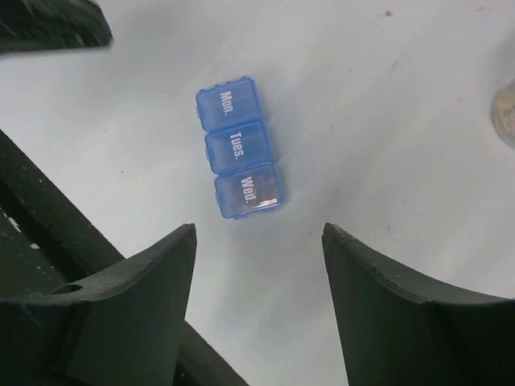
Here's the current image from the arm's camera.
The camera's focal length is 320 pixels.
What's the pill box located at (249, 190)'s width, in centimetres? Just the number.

2.6

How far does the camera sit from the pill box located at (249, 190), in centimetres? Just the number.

19.5

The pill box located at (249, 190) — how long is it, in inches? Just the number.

1.6

